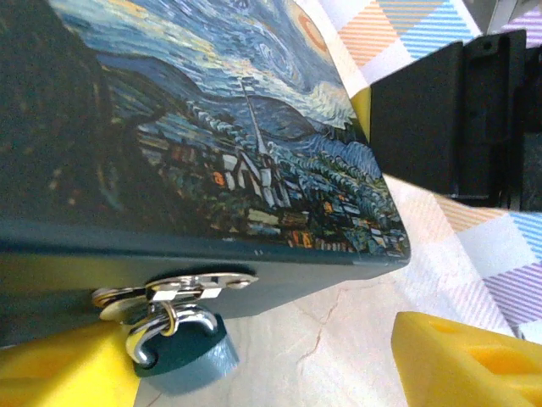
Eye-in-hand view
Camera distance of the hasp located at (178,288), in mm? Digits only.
66
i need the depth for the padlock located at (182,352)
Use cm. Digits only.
7.9
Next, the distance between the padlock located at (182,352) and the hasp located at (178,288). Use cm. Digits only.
2.3
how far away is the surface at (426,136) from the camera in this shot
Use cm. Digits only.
13.1
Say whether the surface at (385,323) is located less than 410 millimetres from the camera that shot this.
Yes.
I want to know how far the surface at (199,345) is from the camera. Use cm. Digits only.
8.0
